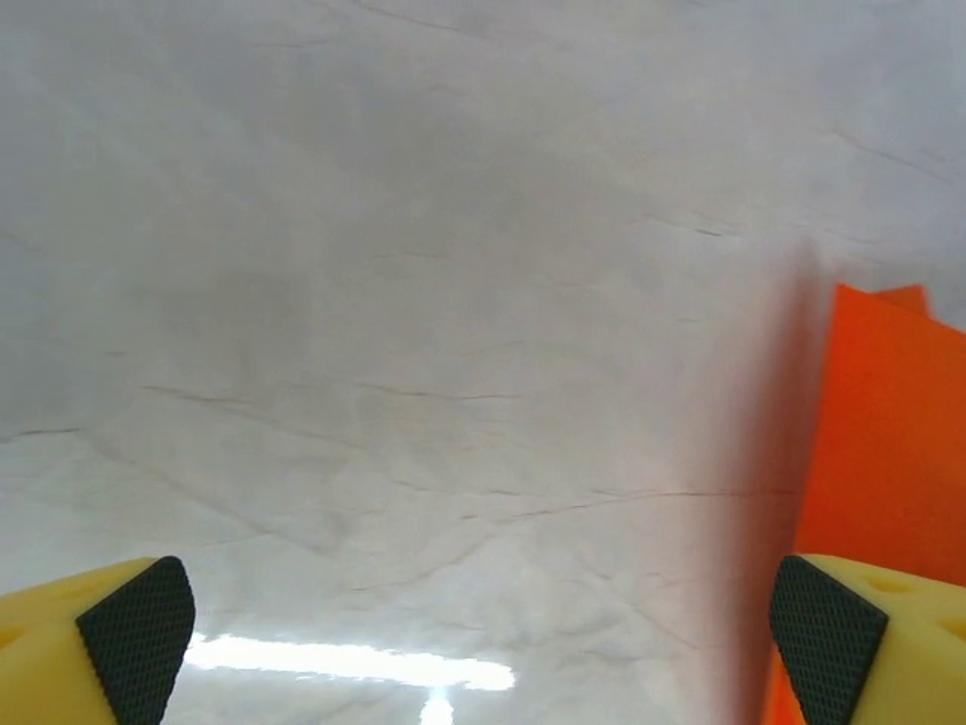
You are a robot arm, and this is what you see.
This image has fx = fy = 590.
How far to go forward till I'm level with the orange sheet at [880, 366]? (in cm) Number only.
Answer: 10.0
How should I move, left or right, to get my gripper in line with the orange sheet?
Answer: right
